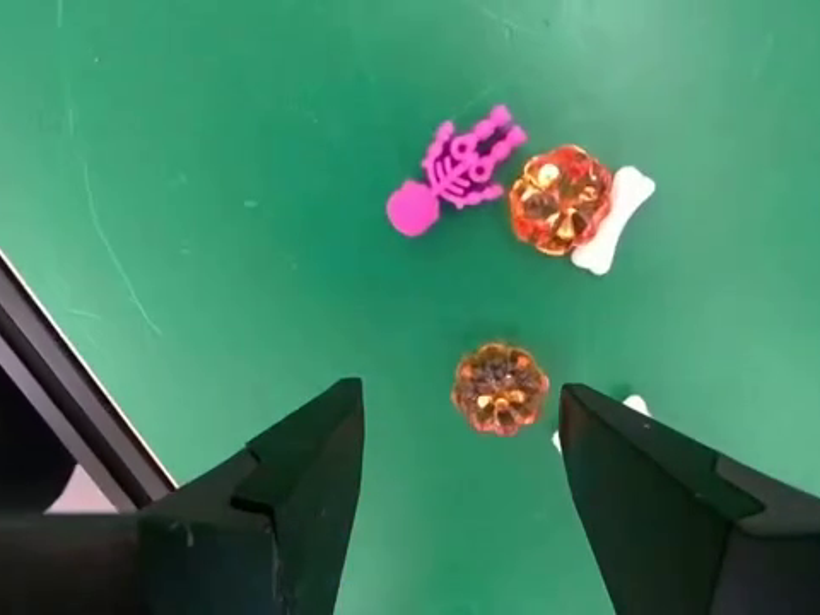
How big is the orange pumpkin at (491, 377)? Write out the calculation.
True span ≈ 2.0 cm
Edge pixels: (473, 352), (525, 426)
Apparent span = √((525 - 473)² + (426 - 352)²) = 90 px
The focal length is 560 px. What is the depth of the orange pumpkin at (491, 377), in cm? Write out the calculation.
Depth = focal length × true span / apparent span = 560 × 2.0 / 90 = 12.4 cm
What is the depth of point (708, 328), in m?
0.12
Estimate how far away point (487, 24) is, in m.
0.11
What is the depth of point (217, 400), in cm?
13.6
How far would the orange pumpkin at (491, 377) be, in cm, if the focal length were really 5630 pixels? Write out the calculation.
Depth = focal length × true span / apparent span = 5630 × 2.0 / 90 = 125.1 cm
